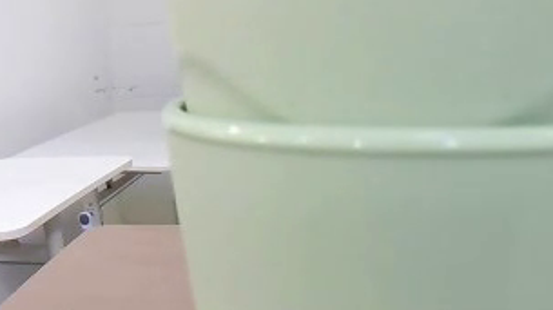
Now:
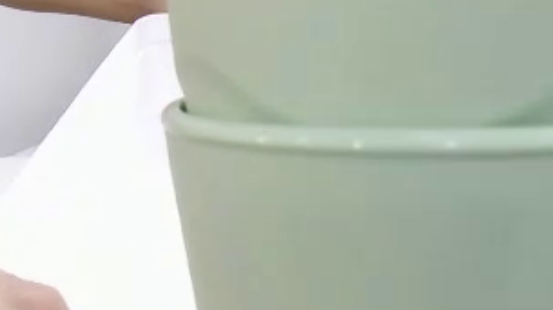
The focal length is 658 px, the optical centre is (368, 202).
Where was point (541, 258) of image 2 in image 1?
[541, 266]
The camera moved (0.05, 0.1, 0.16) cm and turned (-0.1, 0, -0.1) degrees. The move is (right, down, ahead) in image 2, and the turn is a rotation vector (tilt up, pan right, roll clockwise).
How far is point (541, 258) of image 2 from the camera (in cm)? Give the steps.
Match in image 1: (541, 266)
Lens distortion: small
Corrected for the turn = (541, 266) rotated by (0.1, 0, 0.1) degrees = (541, 265)
Shift in y = 265 - 258 = 7 px, too small to triangulate
Depth ≈ 6.8 cm
